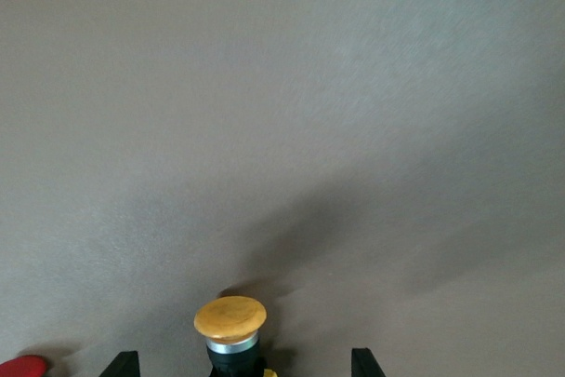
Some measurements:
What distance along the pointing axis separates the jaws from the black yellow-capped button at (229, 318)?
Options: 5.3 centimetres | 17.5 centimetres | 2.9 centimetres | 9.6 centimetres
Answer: 2.9 centimetres
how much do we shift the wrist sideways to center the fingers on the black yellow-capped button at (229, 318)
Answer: 1.0 centimetres left
